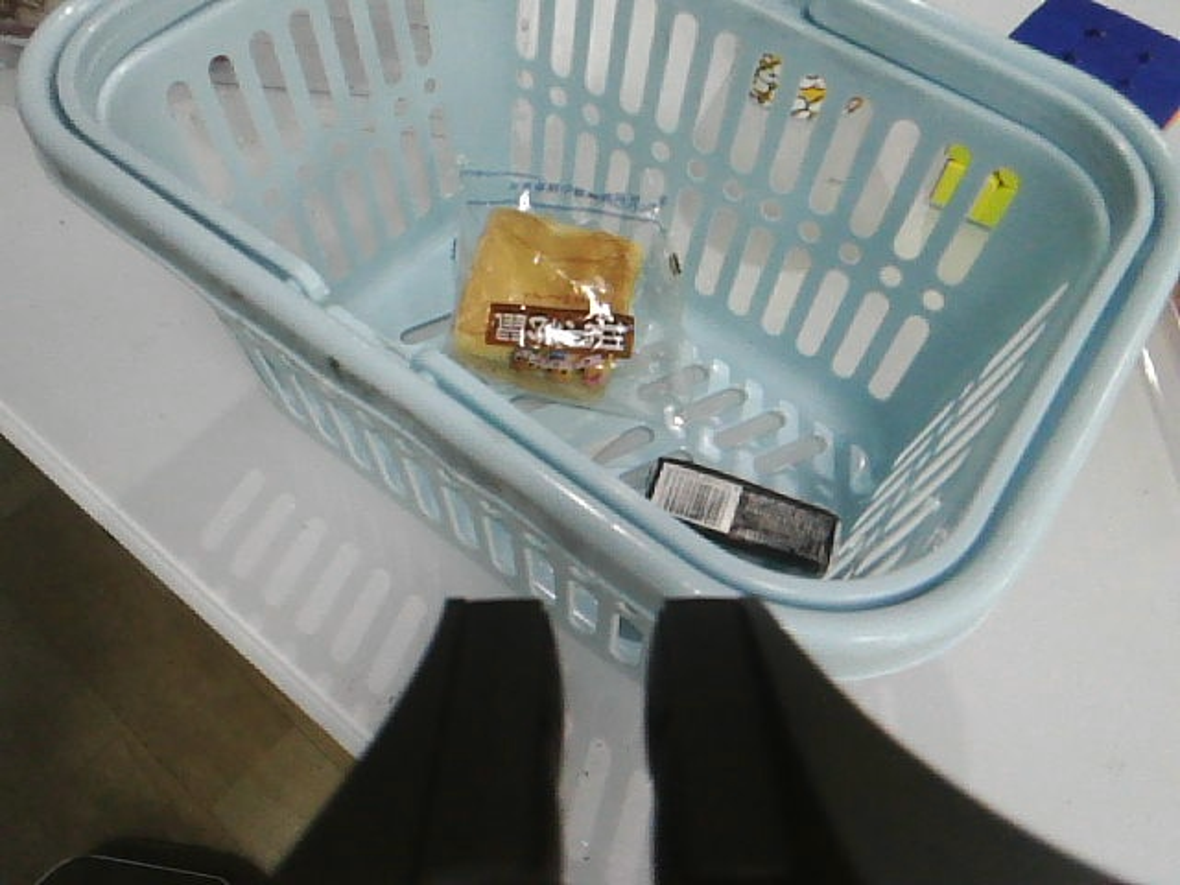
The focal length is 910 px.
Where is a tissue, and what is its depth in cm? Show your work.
Location: (742, 515)
Endpoints: (650, 483), (834, 548)
Apparent span = sqrt((834 - 650)^2 + (548 - 483)^2) = 195 px
Actual span: about 7.3 cm
Depth = focal length * actual span / apparent span = 910 * 7.3 / 195 = 34.1 cm
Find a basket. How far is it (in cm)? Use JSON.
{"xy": [555, 500], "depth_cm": 20.4}
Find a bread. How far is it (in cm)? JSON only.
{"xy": [548, 301], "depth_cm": 39.4}
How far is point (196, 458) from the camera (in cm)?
41.1
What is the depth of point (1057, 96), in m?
0.29
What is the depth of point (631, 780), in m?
0.35
